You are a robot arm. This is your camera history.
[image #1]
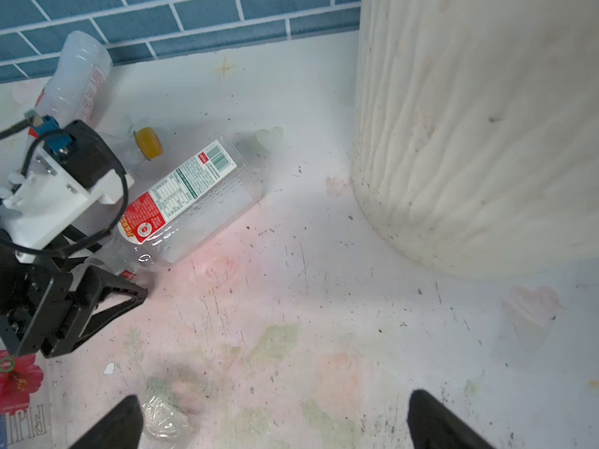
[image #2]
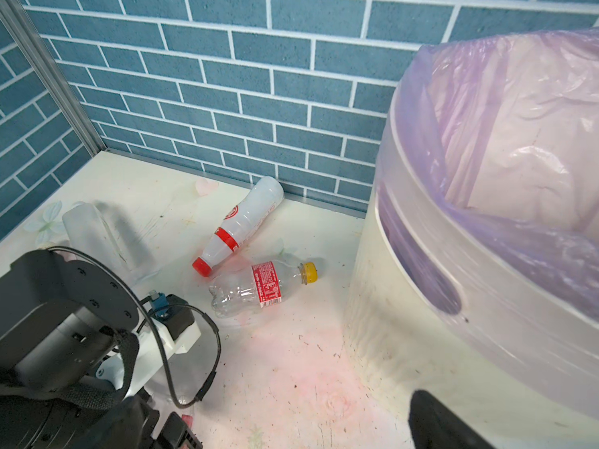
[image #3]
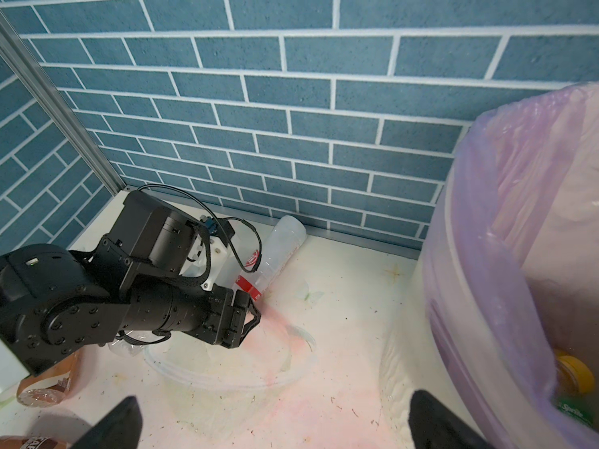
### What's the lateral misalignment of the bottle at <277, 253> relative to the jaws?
1.1 cm to the right

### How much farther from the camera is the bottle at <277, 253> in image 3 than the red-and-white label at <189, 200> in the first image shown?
21.7 cm

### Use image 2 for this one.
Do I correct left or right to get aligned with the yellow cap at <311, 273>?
Right

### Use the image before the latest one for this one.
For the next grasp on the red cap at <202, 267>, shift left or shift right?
Left

